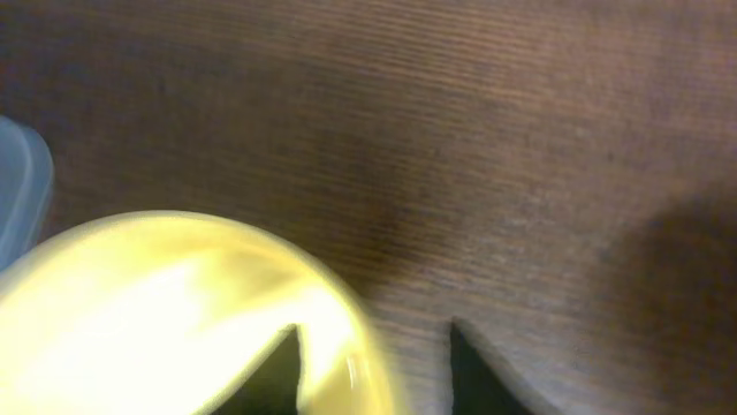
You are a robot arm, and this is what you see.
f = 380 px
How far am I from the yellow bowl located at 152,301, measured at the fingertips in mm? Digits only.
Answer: 79
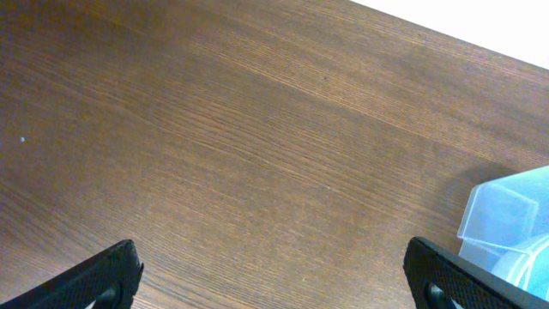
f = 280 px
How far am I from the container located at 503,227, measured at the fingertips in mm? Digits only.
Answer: 333
